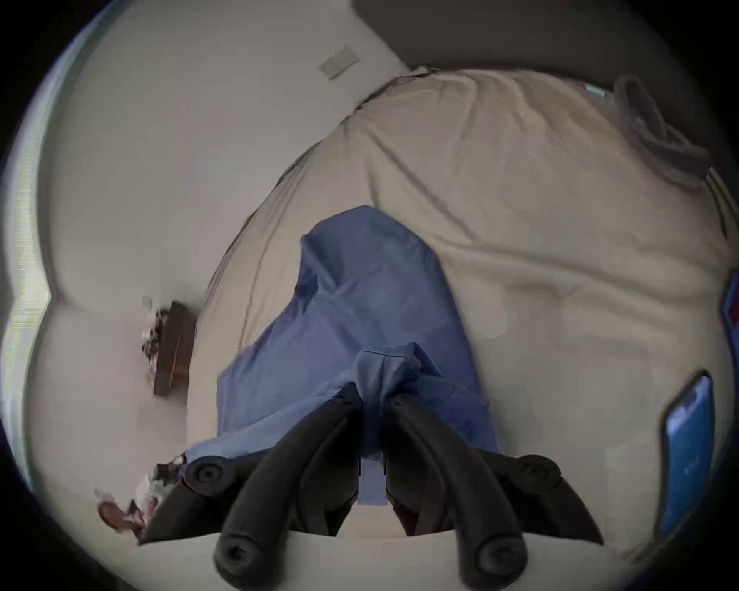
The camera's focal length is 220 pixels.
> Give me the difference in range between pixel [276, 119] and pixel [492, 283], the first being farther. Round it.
58 centimeters
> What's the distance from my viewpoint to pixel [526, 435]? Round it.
12 centimeters
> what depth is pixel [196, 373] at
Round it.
83 centimeters
